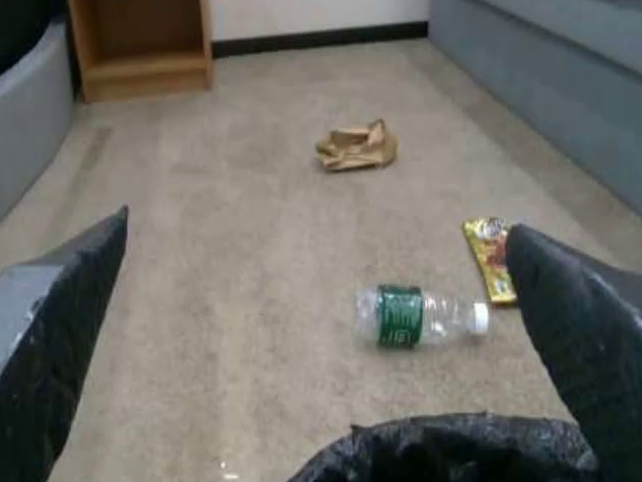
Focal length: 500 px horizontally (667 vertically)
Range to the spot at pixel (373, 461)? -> That's 8.2in.
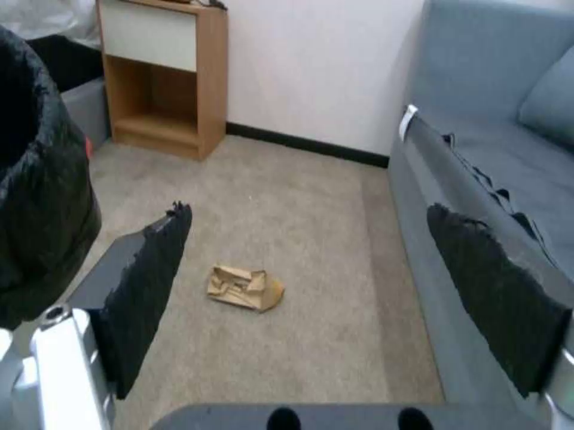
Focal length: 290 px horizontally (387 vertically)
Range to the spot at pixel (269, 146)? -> That's 57.0in.
